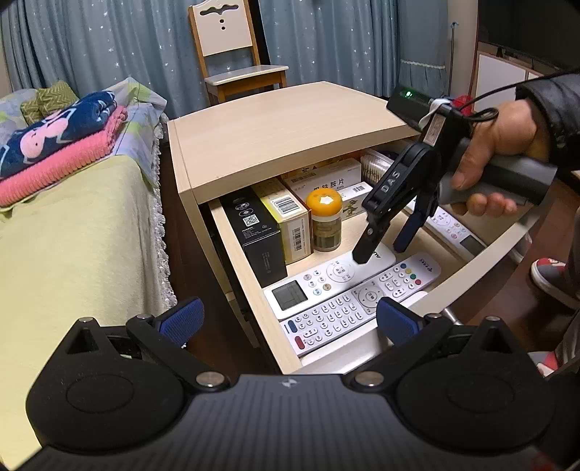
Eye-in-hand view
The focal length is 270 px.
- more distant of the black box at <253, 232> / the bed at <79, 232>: bed
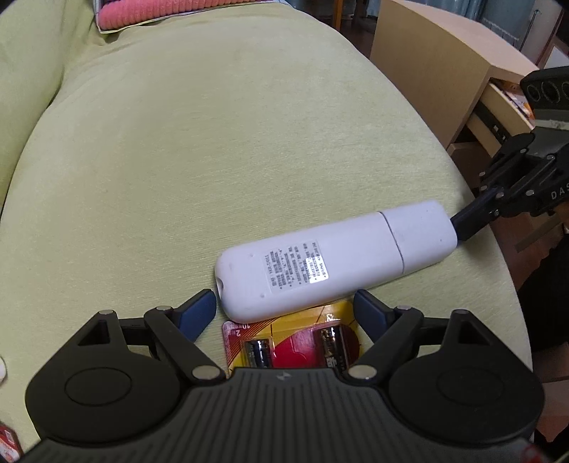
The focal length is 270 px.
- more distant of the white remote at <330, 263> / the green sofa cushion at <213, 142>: green sofa cushion
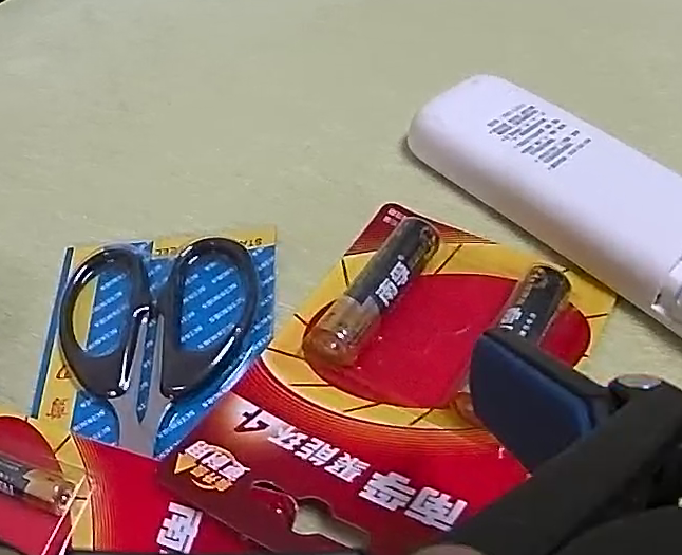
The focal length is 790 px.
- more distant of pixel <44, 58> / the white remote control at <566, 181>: pixel <44, 58>
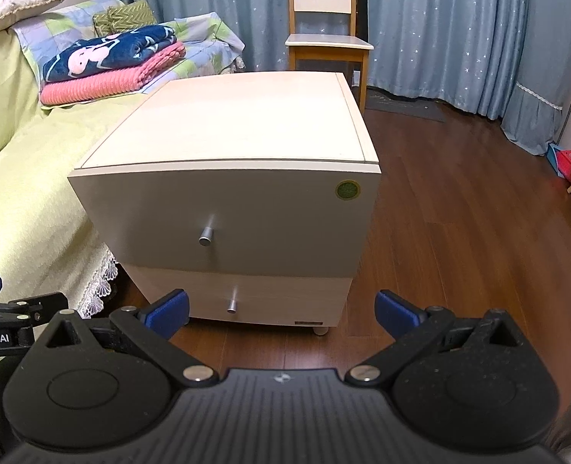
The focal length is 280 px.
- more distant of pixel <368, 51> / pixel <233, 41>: pixel <233, 41>
